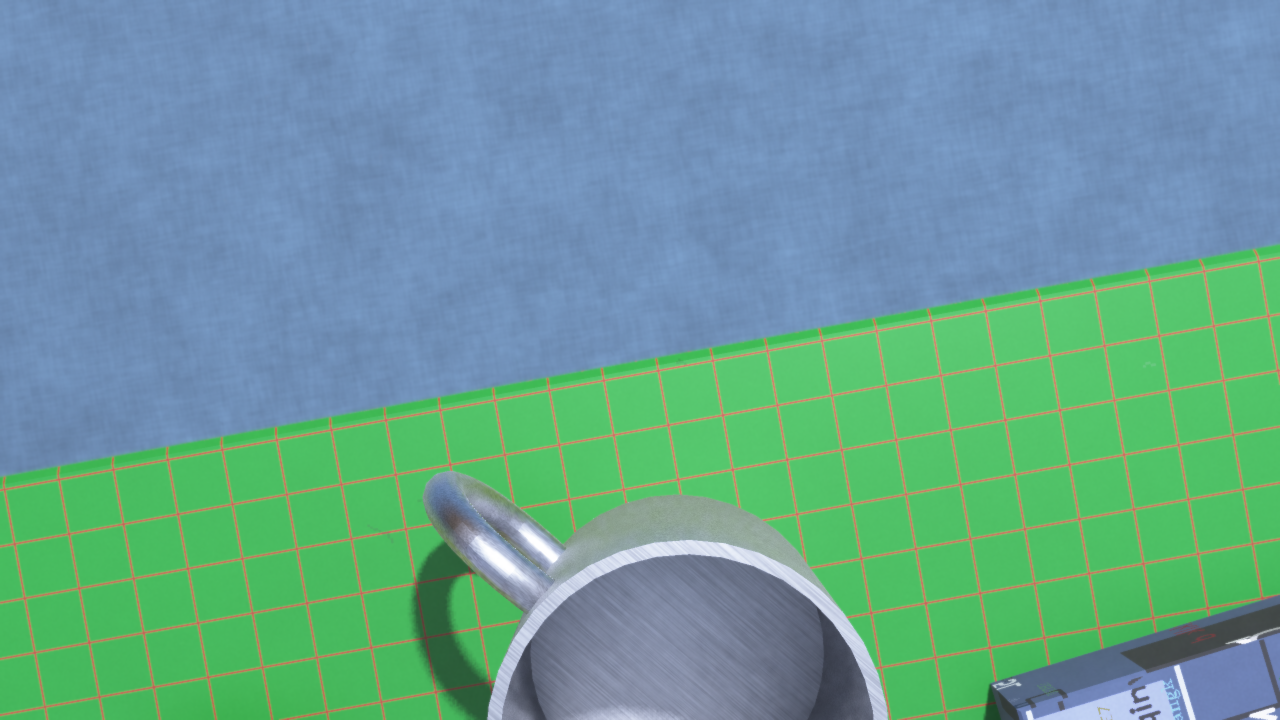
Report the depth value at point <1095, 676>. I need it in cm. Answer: The camera is 47.8 centimeters from point <1095, 676>.
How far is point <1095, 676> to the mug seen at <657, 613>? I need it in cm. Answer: Around 11.6 centimeters.
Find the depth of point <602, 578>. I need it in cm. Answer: Roughly 50.1 centimeters.
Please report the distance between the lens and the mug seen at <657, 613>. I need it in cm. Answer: It's roughly 50.1 centimeters from the lens.
